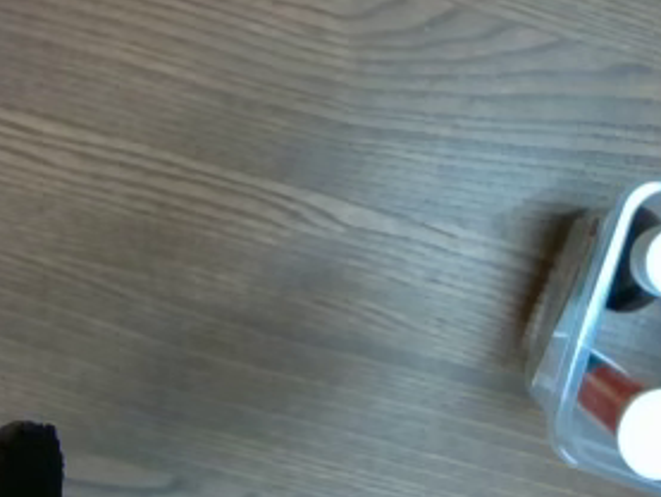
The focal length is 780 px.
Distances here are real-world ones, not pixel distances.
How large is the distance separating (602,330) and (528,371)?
0.048m

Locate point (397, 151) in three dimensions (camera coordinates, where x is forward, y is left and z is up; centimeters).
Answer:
(42.0, -3.7, 5.3)

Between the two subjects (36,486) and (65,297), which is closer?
(36,486)

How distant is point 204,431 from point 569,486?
200 mm

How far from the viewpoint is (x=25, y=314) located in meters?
0.420

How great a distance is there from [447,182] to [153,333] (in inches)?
6.83

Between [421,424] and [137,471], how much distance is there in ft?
0.487

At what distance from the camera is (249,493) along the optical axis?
42.3 cm

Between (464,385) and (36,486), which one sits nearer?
(36,486)

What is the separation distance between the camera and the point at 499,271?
0.421m

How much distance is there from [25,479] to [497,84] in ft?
1.206

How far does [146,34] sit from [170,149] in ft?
0.204

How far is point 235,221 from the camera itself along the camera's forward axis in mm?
420

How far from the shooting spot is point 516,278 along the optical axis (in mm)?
421

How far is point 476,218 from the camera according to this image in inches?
16.55

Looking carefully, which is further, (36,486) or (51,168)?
(51,168)

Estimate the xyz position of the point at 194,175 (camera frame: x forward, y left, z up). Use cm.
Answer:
(41.9, 7.0, 3.9)

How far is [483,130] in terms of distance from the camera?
0.420 m

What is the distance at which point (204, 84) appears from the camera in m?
0.419

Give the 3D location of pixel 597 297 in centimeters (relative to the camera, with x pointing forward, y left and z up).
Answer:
(33.0, -11.7, -2.2)

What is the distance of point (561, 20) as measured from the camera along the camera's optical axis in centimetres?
41.9
